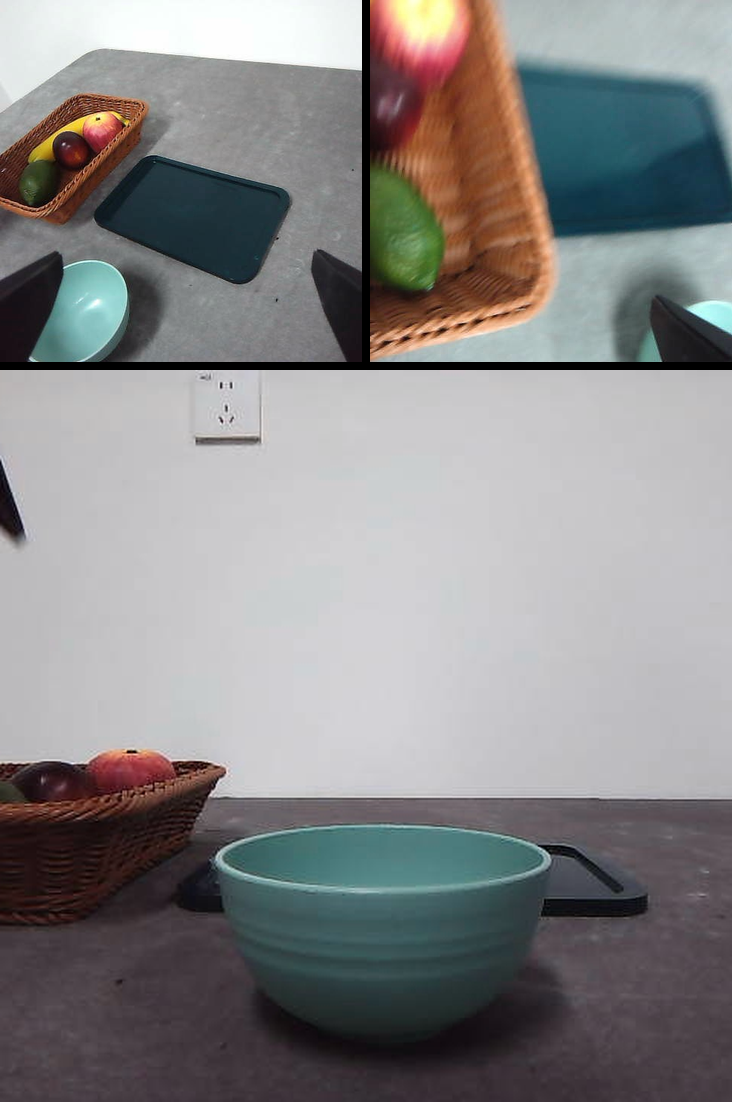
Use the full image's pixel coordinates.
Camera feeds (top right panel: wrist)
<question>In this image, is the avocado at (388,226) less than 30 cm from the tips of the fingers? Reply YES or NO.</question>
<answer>YES.</answer>
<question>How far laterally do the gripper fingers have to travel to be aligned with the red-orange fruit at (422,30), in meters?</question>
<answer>Left: 0.053 m.</answer>
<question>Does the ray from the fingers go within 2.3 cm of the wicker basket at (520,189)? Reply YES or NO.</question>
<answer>YES.</answer>
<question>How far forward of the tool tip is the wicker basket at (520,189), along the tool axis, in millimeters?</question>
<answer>151 mm.</answer>
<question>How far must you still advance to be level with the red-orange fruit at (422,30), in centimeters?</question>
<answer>17.7 cm.</answer>
